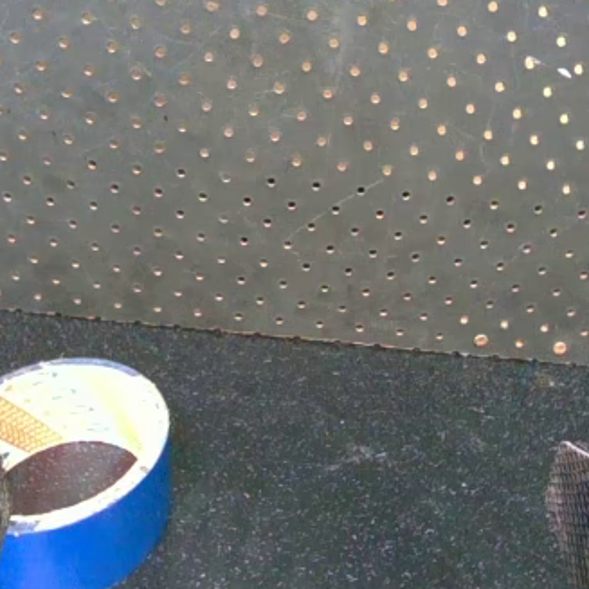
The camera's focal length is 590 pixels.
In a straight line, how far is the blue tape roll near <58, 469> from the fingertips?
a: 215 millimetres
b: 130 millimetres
a
